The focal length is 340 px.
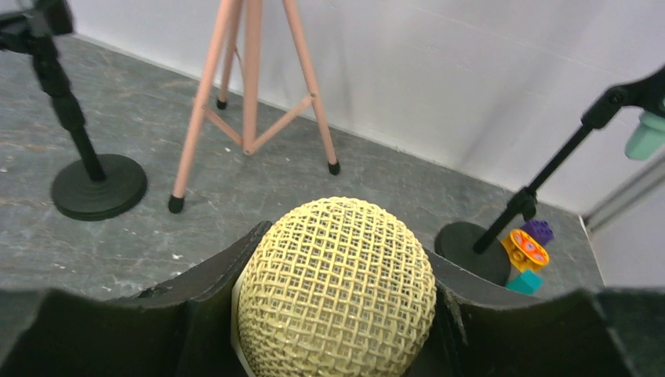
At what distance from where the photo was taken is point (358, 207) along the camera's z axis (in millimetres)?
93

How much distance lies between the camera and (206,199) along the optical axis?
479 mm

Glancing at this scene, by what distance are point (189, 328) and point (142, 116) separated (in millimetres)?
596

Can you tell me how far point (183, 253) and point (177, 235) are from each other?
29 mm

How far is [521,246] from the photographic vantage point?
50.1cm

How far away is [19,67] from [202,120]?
17.59 inches

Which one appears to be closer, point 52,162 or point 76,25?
point 52,162

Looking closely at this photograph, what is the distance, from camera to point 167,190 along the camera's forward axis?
474 millimetres

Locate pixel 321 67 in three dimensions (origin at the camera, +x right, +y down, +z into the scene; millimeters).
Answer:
(-17, -219, 610)

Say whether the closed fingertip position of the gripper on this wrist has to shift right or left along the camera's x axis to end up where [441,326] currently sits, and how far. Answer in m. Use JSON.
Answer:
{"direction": "right", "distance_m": 0.026}

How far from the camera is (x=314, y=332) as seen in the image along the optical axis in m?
0.07

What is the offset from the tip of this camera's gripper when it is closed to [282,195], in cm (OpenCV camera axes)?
(-7.1, -0.7, 36.0)

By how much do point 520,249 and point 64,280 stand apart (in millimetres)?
587

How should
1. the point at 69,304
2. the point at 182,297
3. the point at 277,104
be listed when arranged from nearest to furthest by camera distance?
the point at 69,304 < the point at 182,297 < the point at 277,104

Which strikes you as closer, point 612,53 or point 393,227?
point 393,227

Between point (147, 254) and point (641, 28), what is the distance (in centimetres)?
69.6

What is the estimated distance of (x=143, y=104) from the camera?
58.2 centimetres

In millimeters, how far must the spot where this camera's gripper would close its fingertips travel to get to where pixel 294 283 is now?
70

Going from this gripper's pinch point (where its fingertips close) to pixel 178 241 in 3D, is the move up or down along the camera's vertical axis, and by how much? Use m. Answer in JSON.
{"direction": "down", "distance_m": 0.048}

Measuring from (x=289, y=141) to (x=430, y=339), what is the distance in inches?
21.13

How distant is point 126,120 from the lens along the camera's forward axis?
547 mm

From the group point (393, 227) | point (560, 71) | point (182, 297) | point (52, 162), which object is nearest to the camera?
point (182, 297)

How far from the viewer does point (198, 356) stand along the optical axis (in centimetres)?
6.6

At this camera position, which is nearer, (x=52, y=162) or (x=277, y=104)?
(x=52, y=162)

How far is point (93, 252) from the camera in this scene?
39.5 cm

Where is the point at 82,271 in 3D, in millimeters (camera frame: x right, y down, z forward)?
(-279, 92, 378)

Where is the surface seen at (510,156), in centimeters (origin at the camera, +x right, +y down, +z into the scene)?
(33.0, -6.0, 61.7)
